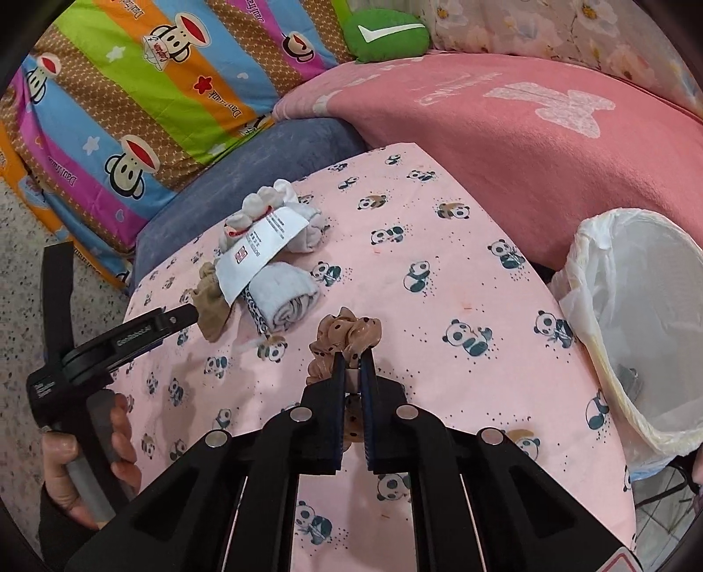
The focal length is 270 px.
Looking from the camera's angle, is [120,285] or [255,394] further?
[120,285]

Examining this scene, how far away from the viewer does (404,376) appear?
18.5 cm

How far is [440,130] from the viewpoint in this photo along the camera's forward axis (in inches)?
14.84

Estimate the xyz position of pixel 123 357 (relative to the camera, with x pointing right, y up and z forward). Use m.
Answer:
(-0.145, -0.038, 0.124)

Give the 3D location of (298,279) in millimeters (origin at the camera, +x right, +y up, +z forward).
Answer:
(-47, 14, 232)

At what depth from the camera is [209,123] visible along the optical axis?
2.227 feet

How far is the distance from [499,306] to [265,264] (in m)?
0.201

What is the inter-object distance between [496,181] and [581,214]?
0.148 metres

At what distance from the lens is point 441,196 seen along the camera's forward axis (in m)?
0.278

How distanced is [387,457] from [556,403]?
0.143m

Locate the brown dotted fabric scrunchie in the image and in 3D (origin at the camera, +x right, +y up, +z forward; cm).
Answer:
(347, 335), at (-0.3, -1.9, 13.6)

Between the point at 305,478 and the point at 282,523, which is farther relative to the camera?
the point at 305,478

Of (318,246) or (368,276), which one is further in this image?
(318,246)

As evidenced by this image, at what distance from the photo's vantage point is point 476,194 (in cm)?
41.8

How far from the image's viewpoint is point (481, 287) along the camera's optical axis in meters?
0.202

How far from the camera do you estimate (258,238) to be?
0.807ft

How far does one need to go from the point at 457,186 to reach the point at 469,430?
0.256m

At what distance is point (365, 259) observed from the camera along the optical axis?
0.262 metres
